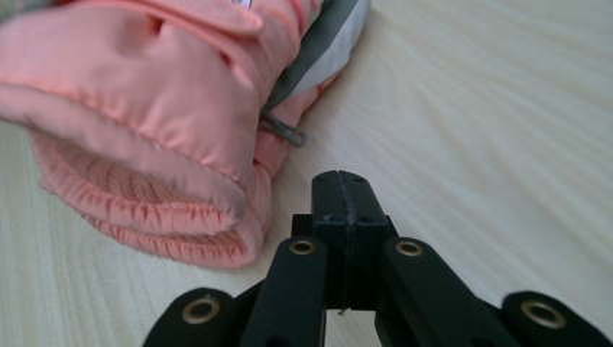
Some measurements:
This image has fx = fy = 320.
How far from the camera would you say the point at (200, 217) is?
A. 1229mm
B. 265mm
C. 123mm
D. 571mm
C. 123mm

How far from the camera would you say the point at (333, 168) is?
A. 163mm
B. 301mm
A. 163mm

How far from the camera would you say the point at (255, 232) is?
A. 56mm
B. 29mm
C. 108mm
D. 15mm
C. 108mm

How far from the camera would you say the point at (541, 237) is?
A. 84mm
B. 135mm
B. 135mm

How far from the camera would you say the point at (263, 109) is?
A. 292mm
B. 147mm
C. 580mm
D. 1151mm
B. 147mm

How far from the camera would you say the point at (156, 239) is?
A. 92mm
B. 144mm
B. 144mm

